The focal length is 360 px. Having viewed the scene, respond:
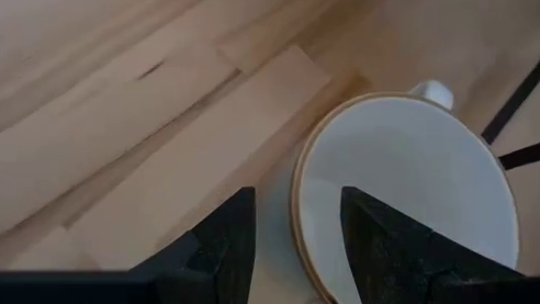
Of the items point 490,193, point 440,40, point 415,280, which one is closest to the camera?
point 415,280

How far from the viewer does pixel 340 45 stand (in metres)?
0.286

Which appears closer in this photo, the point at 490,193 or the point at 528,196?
the point at 490,193

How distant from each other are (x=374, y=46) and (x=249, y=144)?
0.458 feet

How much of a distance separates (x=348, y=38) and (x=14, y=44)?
0.777 feet

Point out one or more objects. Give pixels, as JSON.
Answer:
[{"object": "white mug", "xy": [412, 211]}]

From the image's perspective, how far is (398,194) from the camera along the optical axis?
0.640 feet

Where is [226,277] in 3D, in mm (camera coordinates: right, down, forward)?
(-8, 23, 66)

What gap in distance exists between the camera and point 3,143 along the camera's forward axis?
0.200m

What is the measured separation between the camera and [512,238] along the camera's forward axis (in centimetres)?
17.8

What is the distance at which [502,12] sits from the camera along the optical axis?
341mm

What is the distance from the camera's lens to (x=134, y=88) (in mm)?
235

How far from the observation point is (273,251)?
230 millimetres

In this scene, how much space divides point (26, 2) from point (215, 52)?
0.126m

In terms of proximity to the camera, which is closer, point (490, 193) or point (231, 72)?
point (490, 193)

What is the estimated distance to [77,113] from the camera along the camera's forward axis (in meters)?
0.219

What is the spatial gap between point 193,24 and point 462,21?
246 mm

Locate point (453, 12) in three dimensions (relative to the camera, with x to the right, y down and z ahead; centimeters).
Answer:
(17.1, -13.0, 32.5)
